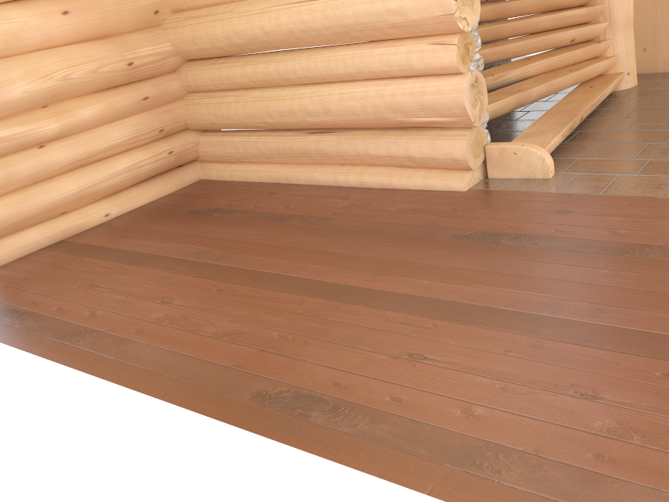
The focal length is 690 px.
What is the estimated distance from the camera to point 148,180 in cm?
685

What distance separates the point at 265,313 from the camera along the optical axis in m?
3.99

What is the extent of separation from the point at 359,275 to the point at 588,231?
143 cm

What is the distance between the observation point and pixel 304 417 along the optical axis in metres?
2.98

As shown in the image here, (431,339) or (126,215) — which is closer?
(431,339)

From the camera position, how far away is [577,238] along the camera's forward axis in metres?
4.18

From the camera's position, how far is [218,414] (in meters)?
3.13

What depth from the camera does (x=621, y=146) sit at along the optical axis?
5.71 m

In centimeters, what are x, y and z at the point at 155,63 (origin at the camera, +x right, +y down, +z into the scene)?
(-169, -177, 656)

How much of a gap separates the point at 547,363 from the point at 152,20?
5225mm

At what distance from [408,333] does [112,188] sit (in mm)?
3926

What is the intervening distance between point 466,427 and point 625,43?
6.18m

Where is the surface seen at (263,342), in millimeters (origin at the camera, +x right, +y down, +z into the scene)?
(-375, 482, 3679)

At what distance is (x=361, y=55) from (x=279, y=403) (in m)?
3.30

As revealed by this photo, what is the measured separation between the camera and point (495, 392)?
2.91m

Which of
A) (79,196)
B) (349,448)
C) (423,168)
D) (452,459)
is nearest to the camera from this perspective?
(452,459)

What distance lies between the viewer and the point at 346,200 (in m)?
5.68

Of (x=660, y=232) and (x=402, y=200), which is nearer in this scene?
(x=660, y=232)

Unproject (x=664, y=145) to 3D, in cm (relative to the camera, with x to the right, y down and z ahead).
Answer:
(266, -85, 555)

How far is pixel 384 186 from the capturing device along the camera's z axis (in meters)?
5.80

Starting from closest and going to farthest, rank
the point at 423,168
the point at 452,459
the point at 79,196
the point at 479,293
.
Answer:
the point at 452,459
the point at 479,293
the point at 423,168
the point at 79,196

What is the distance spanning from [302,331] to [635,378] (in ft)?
5.42
